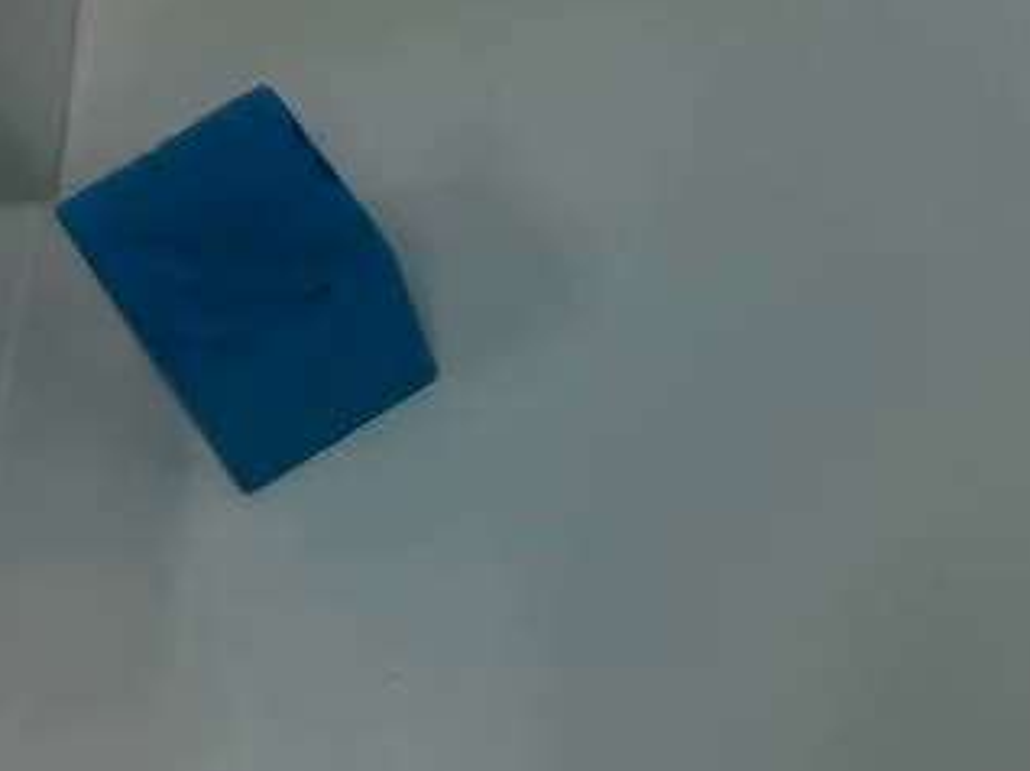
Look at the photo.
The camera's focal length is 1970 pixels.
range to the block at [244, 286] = 37.7 centimetres.
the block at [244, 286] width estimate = 5.0 centimetres.
